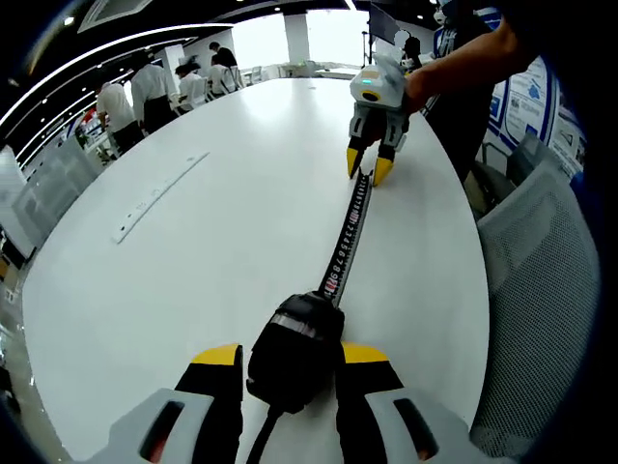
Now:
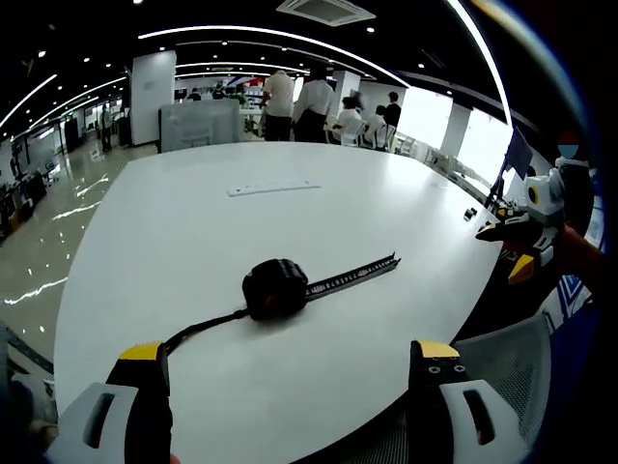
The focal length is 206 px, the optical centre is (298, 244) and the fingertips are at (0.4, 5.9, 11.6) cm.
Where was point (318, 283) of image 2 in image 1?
[325, 278]
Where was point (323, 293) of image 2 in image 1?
[341, 283]
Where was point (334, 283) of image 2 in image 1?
[341, 258]
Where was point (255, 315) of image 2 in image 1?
[297, 407]
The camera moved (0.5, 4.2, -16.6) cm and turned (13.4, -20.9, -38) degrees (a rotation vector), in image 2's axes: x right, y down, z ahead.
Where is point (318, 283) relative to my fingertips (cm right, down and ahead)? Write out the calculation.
In image 1: (325, 278)
Lens distortion: small
Corrected for the turn = (325, 278) rotated by (-13.4, 20.9, 38) degrees = (358, 372)
Parallax in y = 372 - 283 = 89 px
Pixels from centre = 372 - 244 = 128 px
Depth = (focal length · move down - pixels from centre · move ahead) / parallax = (206 · 4.2 - 128 · (-16.6)) / 89 = (865.2 - (-2124.8)) / 89 = 2990 / 89 = 33.6 cm
Right of the camera ≈ 3.3 cm
Down from the camera ≈ 6.5 cm
From the fingertips = (right, down, depth) - fingertips = (3.3, 6.5, 33.6) - (0.4, 5.9, 11.6) = (2.9, 0.6, 22.0) cm
Between the fingers? no
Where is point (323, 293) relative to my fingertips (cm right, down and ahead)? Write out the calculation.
In image 1: (341, 283)
Lens distortion: small
Corrected for the turn = (341, 283) rotated by (-13.4, 20.9, 38) degrees = (371, 393)
Parallax in y = 393 - 293 = 100 px
Pixels from centre = 393 - 244 = 149 px
Depth = (focal length · move down - pixels from centre · move ahead) / parallax = (206 · 4.2 - 149 · (-16.6)) / 100 = (865.2 - (-2473.4)) / 100 = 3338.6 / 100 = 33.4 cm
Right of the camera ≈ 4.2 cm
Down from the camera ≈ 8.2 cm
From the fingertips = (right, down, depth) - fingertips = (4.2, 8.2, 33.4) - (0.4, 5.9, 11.6) = (3.8, 2.3, 21.8) cm
Between the fingers? no
